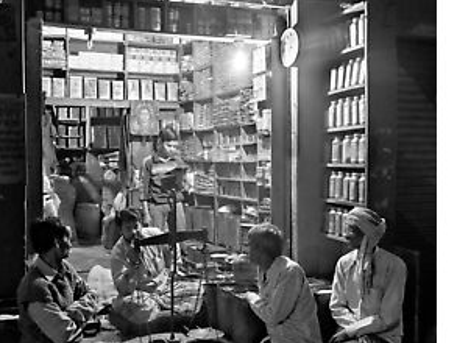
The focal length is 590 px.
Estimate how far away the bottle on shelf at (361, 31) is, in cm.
498.0
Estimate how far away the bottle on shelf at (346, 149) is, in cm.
532.4
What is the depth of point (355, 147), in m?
5.166
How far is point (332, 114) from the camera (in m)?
5.609
